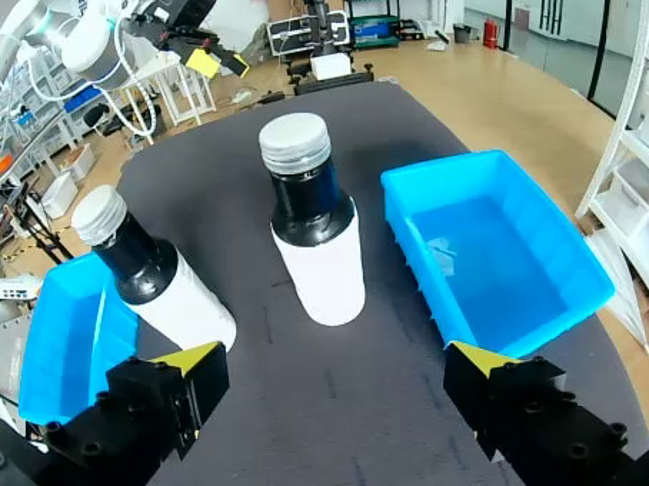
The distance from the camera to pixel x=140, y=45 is 110.0 inches.
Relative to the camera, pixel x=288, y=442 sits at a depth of 8.9 inches.
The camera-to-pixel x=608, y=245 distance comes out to 34.9 inches.
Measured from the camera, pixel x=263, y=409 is 9.7 inches away.
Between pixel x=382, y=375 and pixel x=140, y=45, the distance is 176.9 inches.
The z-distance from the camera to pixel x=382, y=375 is 10.0 inches.
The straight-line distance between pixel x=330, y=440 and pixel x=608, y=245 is 55.4 inches.
